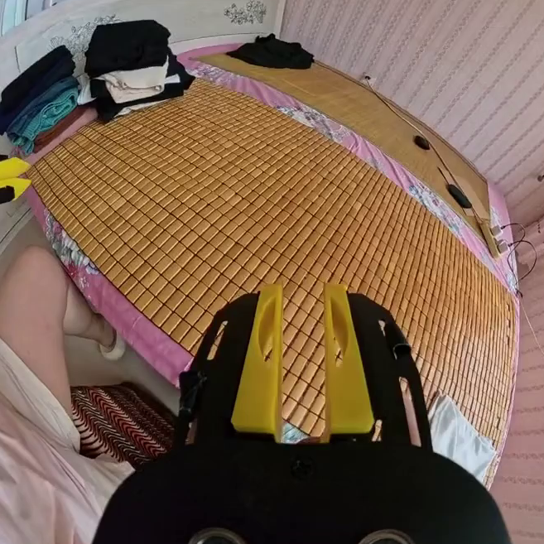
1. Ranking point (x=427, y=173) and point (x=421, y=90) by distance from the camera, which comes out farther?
Point (x=421, y=90)
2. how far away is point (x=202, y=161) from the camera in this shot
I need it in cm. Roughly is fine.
Around 62 cm
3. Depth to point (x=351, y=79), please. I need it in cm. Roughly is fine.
Around 127 cm
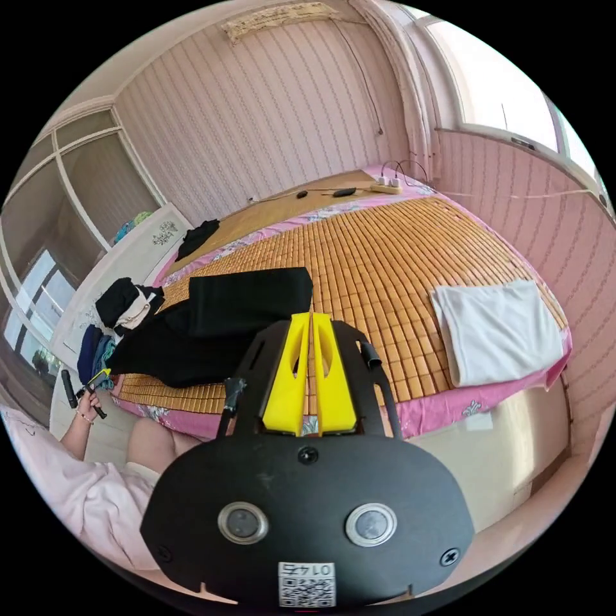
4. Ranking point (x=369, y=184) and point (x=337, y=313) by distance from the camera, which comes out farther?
Point (x=369, y=184)
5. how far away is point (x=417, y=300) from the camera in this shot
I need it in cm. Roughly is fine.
Around 38 cm
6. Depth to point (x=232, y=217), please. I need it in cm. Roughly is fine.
Around 156 cm
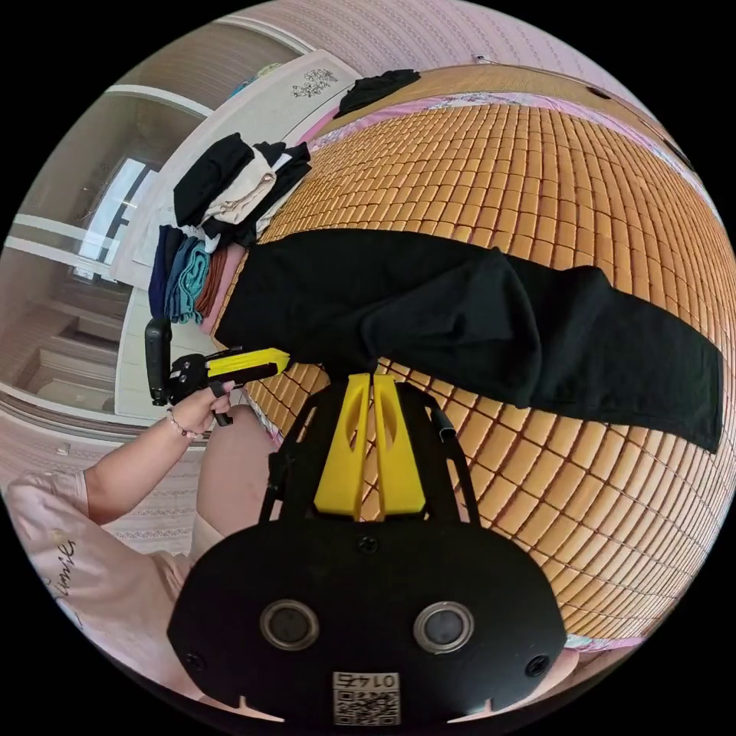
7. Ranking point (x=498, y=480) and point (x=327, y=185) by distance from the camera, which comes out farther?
Point (x=327, y=185)
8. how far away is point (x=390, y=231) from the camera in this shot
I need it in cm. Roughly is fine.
Around 26 cm
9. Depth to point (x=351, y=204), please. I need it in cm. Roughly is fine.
Around 33 cm
